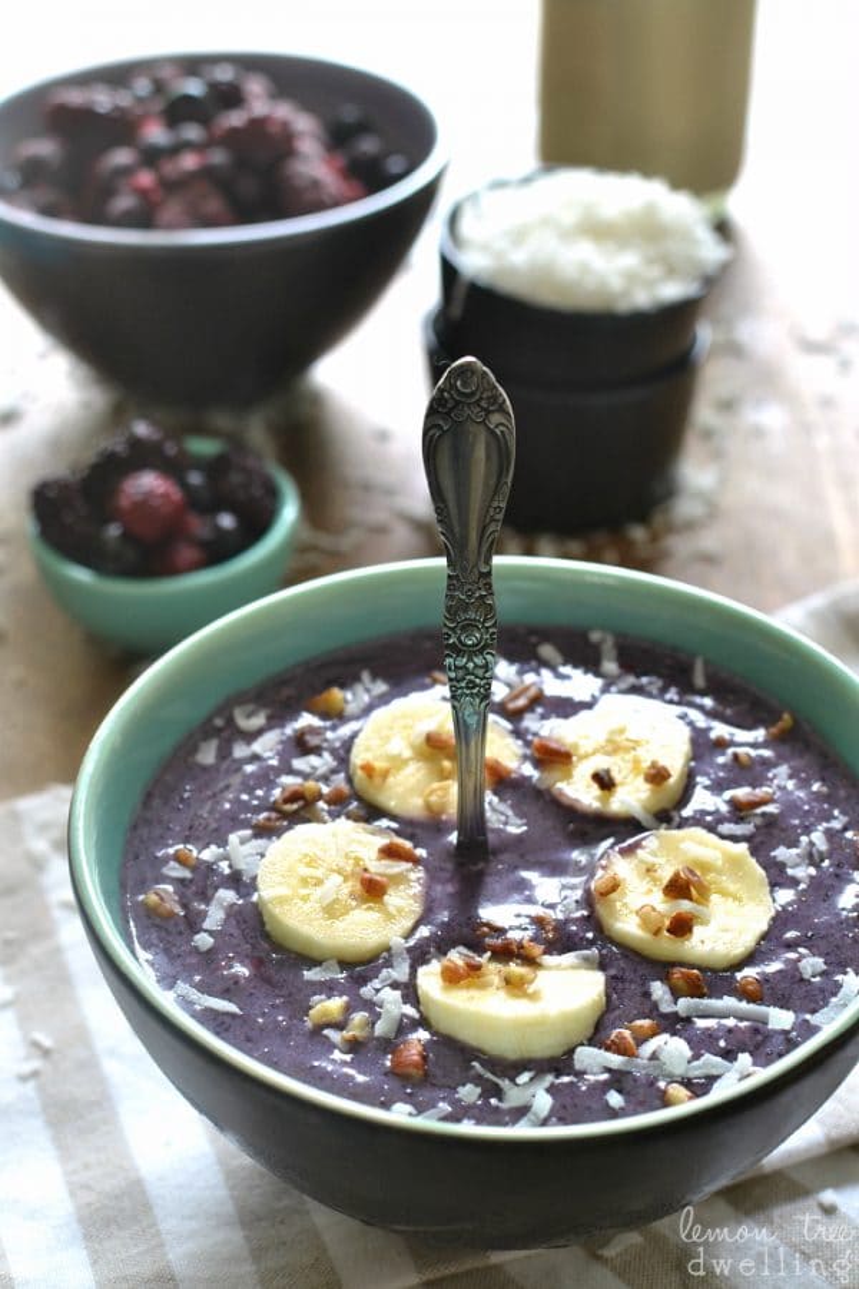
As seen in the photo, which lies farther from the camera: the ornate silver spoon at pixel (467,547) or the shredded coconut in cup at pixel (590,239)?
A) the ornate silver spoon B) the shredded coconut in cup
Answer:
B
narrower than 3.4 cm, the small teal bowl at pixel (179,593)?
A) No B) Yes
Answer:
A
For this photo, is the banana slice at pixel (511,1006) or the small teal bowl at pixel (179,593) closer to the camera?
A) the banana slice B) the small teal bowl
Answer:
A
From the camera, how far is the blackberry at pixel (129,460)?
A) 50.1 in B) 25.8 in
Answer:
B
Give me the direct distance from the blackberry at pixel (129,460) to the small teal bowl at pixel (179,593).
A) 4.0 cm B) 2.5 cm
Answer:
A
